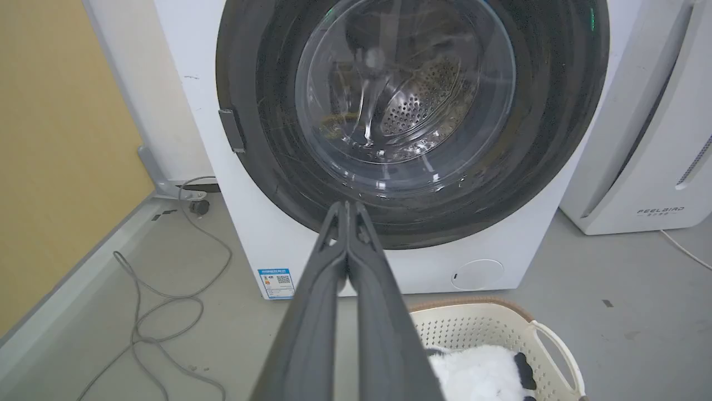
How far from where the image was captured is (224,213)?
1.009m

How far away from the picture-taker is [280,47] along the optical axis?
1.083ft

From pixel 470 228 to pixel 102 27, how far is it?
1.147m

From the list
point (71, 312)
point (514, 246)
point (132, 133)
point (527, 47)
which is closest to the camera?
point (527, 47)

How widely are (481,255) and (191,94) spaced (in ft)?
1.947

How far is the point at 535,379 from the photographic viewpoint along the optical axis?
414mm

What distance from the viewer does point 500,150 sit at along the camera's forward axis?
397 millimetres

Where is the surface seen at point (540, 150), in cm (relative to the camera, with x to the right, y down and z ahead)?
(26.7, -6.2, 37.7)

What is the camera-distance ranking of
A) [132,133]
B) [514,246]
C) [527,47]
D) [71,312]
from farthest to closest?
[132,133]
[71,312]
[514,246]
[527,47]

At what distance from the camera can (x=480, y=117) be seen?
42.2cm

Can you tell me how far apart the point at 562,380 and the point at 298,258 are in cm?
48.1

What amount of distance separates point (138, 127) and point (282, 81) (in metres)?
0.900

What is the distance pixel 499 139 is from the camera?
395 millimetres

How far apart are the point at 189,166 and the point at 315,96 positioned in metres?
0.876

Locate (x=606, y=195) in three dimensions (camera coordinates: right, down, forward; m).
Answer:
(0.686, 0.003, 0.700)

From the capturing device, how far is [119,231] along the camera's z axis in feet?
2.950

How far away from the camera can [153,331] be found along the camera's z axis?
64.4cm

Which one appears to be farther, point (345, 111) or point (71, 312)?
point (71, 312)

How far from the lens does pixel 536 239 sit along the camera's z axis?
53.7 cm

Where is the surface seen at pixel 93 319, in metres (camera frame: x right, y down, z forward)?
(-0.680, 0.331, 0.682)

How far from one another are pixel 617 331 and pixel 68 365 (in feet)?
4.068

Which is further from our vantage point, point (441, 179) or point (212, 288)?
point (212, 288)

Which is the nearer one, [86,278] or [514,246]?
[514,246]
